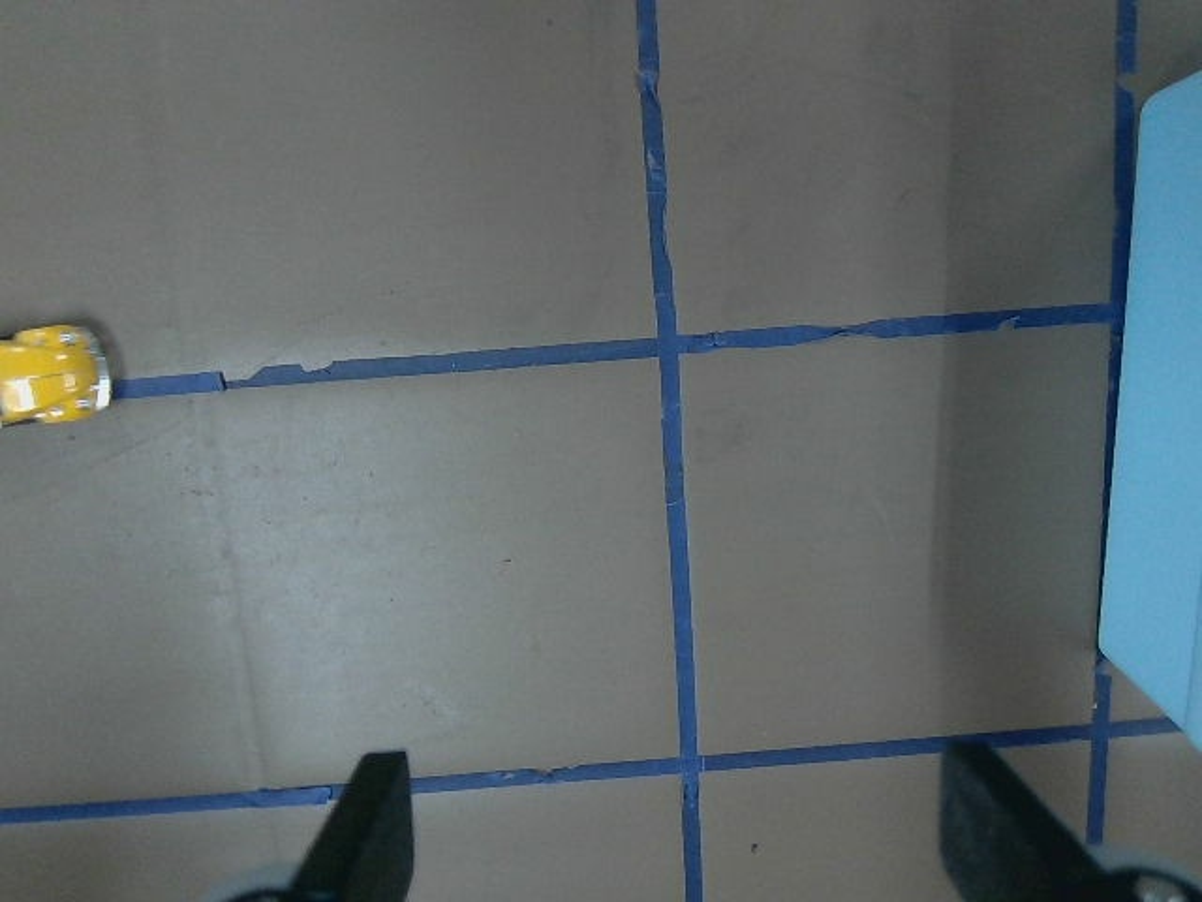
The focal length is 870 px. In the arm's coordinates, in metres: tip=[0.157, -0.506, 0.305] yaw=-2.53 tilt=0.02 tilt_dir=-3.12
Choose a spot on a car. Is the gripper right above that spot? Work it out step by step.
Car: at (57, 380)
Where the gripper would land: (617, 487)
Error right in the picture ≈ -0.276 m
Error up in the picture ≈ 0.065 m
Picture right, in the arm's axes = (cos(yaw), sin(yaw)) = (cos(-2.53), sin(-2.53)) = (-0.819, -0.574)
Picture up, in the arm's axes = (-sin(yaw), cos(yaw)) = (0.574, -0.819)
Move = error right * picture right + error up * picture up = -0.276 * (-0.819, -0.574) + 0.065 * (0.574, -0.819) = (0.263, 0.105) m
Goal = tip + move = (0.157, -0.506) + (0.263, 0.105) = (0.420, -0.401) m
Distance to move = sqrt(0.263^2 + 0.105^2) = 0.283 m
Lined up (within 0.02 m)? 0.283 >= 0.02, so no
